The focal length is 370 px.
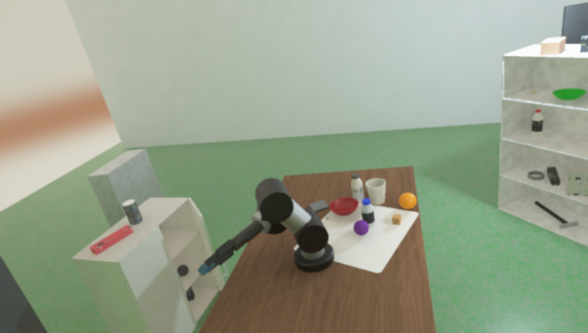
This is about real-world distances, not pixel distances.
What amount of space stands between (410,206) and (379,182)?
176 mm

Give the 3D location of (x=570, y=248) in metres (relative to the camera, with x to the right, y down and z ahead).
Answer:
(1.587, 0.472, 2.129)

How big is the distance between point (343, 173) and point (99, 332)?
1761 millimetres

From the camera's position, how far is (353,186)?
1554 millimetres

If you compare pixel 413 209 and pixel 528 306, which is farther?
pixel 528 306

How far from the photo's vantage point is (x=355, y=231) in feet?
4.435

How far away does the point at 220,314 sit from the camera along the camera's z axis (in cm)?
113.7

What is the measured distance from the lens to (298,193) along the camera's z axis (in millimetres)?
1768

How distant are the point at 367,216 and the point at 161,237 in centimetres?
109.4

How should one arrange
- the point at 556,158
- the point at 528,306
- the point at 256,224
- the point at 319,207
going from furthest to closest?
the point at 556,158 → the point at 528,306 → the point at 319,207 → the point at 256,224

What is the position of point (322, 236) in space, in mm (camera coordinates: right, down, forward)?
(93, 227, 1193)

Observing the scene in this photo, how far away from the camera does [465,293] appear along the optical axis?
1.977 metres

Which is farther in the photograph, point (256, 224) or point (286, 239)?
point (286, 239)

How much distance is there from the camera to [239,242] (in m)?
1.239

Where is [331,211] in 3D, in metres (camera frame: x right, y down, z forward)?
(0.159, 0.191, 1.559)

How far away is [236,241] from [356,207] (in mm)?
515

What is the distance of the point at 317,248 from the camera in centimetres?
120.5

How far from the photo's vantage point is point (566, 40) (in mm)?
2199

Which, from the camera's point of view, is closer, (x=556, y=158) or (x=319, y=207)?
(x=319, y=207)

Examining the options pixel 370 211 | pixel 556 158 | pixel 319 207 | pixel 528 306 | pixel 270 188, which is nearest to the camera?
pixel 270 188

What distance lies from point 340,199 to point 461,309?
937 millimetres

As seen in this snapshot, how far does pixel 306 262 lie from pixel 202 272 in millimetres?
337

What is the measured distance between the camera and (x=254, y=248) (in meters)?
1.428
